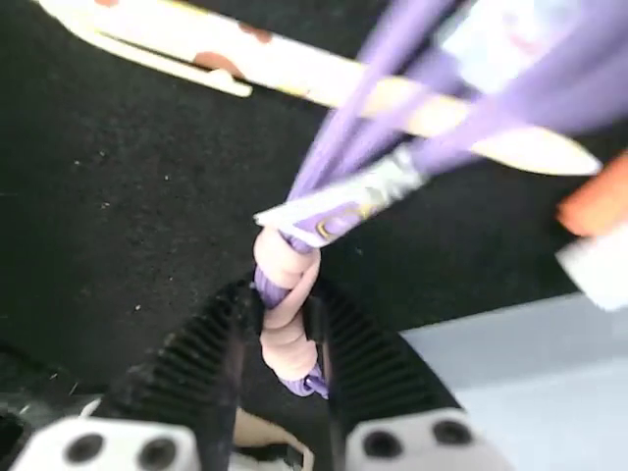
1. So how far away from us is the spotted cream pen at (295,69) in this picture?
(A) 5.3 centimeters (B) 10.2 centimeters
B
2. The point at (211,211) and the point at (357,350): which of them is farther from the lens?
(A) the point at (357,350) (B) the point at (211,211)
B
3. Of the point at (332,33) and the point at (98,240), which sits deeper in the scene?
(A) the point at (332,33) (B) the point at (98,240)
B
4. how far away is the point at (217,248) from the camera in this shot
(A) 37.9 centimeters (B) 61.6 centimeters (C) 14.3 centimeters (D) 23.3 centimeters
C
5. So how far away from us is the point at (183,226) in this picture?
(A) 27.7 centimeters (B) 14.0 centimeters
B
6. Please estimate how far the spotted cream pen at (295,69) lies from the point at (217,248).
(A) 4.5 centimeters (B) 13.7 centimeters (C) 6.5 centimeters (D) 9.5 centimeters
C
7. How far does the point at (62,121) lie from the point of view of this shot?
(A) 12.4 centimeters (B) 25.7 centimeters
A
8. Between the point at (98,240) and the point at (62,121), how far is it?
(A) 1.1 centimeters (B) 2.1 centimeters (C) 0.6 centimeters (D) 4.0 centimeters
D
